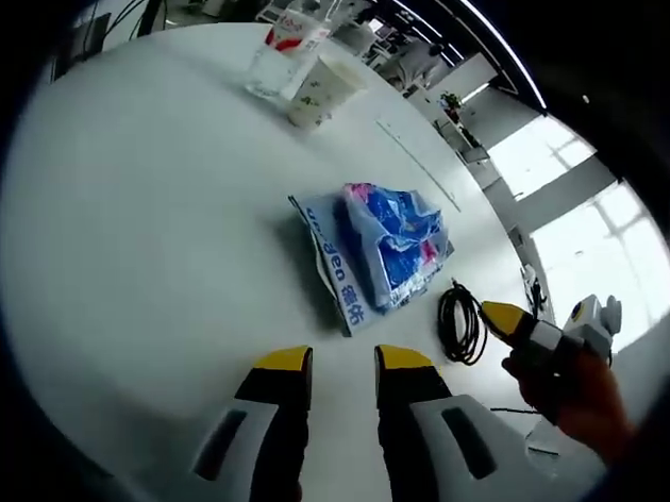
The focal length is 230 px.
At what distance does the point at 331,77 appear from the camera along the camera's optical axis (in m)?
0.167

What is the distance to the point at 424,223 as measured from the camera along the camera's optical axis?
0.761 feet

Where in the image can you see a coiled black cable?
(461, 327)

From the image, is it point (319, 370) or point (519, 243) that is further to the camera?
point (519, 243)

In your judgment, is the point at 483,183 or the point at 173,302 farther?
the point at 483,183

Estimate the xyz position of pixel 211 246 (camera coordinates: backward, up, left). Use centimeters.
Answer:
(-12.8, 0.3, 8.0)

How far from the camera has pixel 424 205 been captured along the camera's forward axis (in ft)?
0.901

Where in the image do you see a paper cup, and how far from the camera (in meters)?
(321, 90), 0.183 meters

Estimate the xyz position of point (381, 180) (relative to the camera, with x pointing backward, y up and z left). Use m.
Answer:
(-0.289, 0.096, -0.062)

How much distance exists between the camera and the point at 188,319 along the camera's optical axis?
0.103 metres

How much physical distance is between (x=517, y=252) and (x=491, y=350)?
2.100 metres

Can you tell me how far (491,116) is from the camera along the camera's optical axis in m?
3.565

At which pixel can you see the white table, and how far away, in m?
(157,230), 0.108 m

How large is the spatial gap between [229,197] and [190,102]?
127 millimetres

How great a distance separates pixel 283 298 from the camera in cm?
14.5

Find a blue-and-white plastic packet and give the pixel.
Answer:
(381, 251)

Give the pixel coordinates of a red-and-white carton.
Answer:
(297, 33)

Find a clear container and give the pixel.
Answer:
(277, 70)

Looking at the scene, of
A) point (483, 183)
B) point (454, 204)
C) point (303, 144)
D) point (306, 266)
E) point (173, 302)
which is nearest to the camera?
point (173, 302)

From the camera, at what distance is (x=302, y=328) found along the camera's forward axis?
0.474ft

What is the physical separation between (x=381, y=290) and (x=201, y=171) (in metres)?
0.165

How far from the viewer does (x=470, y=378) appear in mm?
244

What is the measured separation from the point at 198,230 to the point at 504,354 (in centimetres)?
59.6
